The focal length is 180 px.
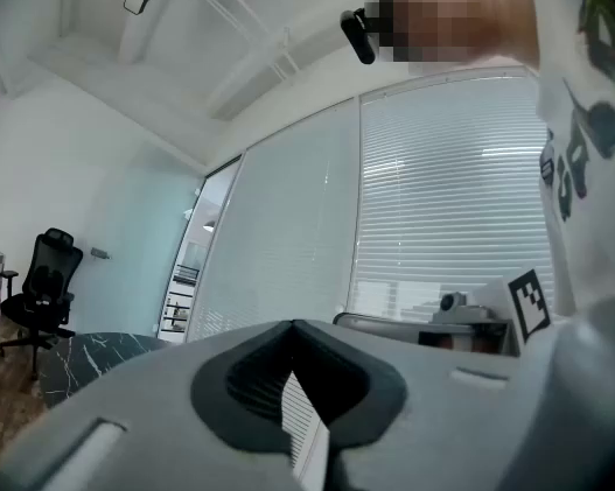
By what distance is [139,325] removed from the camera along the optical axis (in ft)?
4.444

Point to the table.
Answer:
[96, 356]

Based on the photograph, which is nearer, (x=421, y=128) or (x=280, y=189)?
(x=421, y=128)

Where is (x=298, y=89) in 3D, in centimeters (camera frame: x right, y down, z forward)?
(-6.6, -157.9, 141.2)

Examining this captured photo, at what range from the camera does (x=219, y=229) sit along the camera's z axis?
4.160ft

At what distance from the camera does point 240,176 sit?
1.367 m

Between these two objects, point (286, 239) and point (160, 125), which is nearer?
point (286, 239)

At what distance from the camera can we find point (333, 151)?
87.5 cm

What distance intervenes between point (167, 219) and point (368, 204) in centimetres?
211.4

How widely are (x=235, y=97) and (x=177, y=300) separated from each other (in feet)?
9.930

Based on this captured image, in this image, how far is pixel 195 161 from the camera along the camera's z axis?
6.279 ft

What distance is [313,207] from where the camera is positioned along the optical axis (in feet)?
2.725

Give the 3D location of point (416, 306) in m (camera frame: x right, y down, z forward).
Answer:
(0.333, 0.186, 0.487)

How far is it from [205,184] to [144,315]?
1.790 metres

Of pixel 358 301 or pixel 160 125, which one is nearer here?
pixel 358 301

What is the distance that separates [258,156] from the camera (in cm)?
131.5

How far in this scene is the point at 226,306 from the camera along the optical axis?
94.5 cm

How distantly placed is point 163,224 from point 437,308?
2.382m
